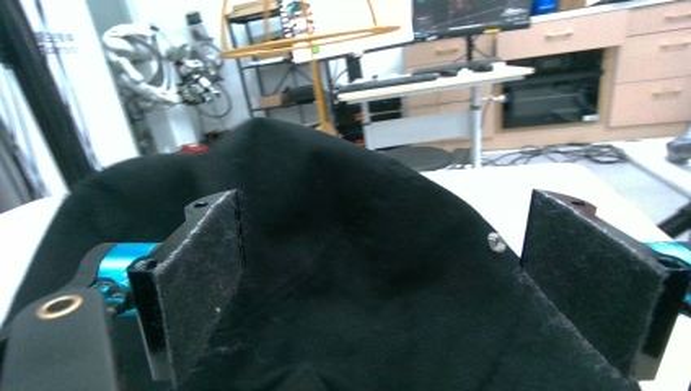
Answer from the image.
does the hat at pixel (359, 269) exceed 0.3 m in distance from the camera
no

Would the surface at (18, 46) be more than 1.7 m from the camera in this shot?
no

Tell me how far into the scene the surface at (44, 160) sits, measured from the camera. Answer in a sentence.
In camera coordinates, the surface at (44, 160) has a depth of 1.27 m.

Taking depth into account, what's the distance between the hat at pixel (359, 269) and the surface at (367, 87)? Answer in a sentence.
Between the hat at pixel (359, 269) and the surface at (367, 87), the distance is 1.62 m.

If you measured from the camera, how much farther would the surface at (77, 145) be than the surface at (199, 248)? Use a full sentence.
The depth of the surface at (77, 145) minus the depth of the surface at (199, 248) comes out to 1.14 m.

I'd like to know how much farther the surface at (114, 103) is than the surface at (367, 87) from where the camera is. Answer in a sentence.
The distance from the camera to the surface at (114, 103) exceeds that to the surface at (367, 87) by 0.60 m.

